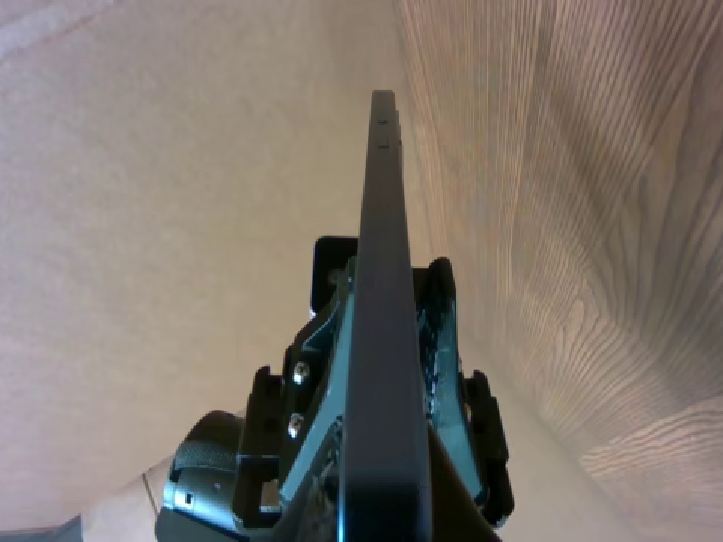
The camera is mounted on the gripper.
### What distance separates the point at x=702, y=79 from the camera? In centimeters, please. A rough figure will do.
Roughly 20cm.

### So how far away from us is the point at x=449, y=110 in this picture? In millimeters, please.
Estimated at 434mm.

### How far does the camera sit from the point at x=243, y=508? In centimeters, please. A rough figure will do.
Roughly 18cm.

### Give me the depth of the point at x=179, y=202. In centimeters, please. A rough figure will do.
It's roughly 44cm from the lens.

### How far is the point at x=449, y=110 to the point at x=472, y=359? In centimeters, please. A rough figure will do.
They're about 61cm apart.

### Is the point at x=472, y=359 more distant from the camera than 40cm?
Yes.

